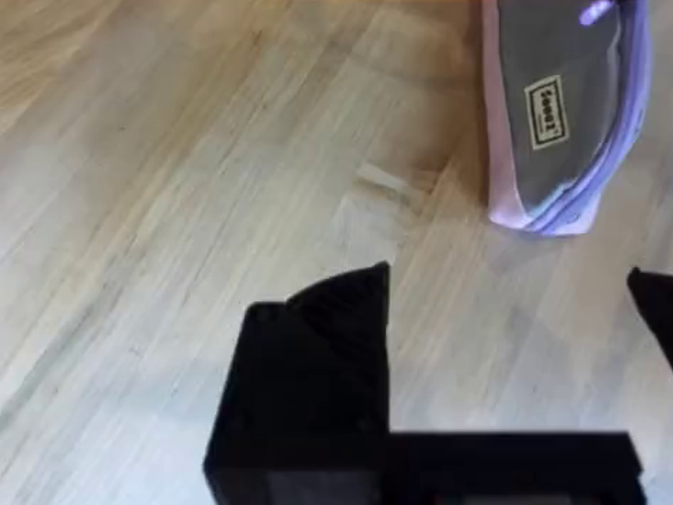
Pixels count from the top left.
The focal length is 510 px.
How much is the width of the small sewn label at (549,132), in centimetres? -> About 1.9 centimetres
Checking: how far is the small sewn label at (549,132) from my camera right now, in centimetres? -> About 28.5 centimetres
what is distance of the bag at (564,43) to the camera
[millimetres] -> About 288 millimetres
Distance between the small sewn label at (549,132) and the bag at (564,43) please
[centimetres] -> About 5.1 centimetres
